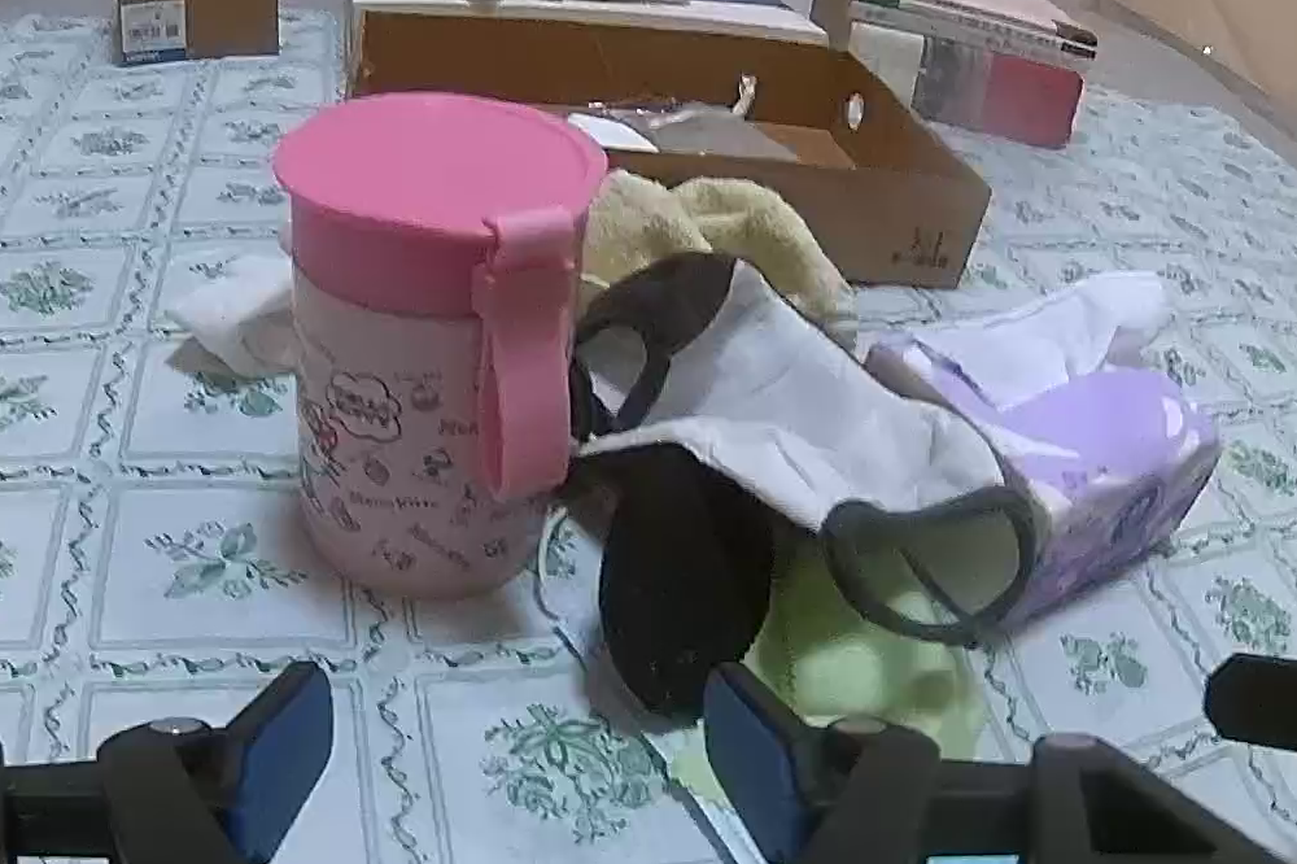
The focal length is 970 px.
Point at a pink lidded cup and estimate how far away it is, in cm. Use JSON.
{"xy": [424, 340], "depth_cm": 24.6}
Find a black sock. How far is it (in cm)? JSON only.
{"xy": [677, 610], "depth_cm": 26.6}
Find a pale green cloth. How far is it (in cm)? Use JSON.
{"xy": [859, 663], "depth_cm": 27.8}
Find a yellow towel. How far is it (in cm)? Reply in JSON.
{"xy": [729, 227], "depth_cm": 36.6}
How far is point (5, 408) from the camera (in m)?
0.347
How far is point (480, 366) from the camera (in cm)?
25.2
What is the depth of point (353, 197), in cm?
23.2
